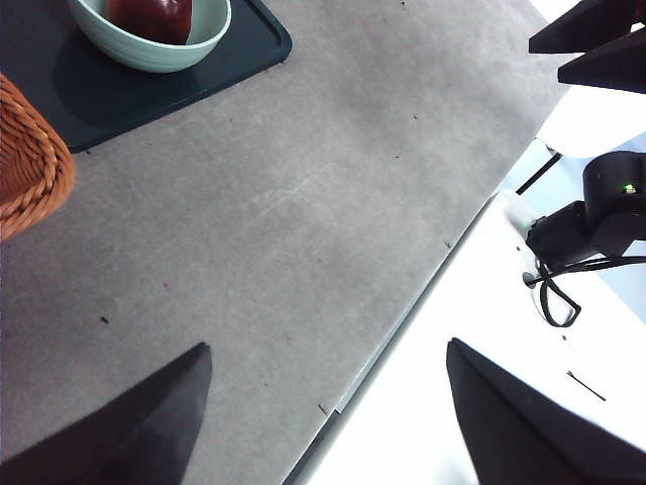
> Estimate the left/right move needed to align the gripper with the basket at (31, 161). Answer in inches.
left 6.5
> Could you work out the full three-part move from my fingertips to the plum at (151, 18) in inches?
left 5.2, then up 4.2, then forward 10.6
> From what the wrist cam shows, up or down to be dead-on the basket at (31, 161)?
up
